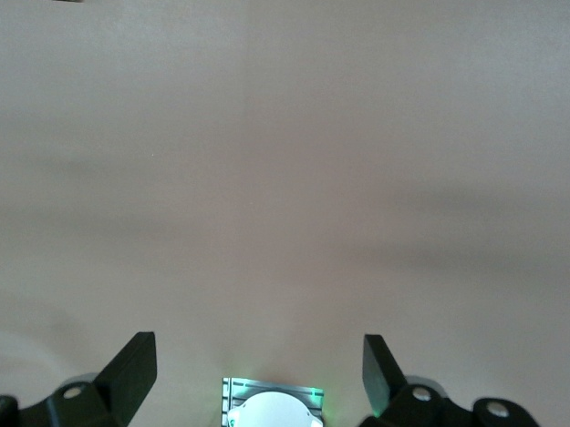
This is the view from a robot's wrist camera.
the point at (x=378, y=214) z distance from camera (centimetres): 54.3
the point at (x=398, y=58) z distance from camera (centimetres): 47.1
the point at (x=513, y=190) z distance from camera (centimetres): 51.3
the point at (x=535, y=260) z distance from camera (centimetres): 54.4
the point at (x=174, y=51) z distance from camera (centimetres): 49.2
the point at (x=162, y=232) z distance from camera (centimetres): 58.6
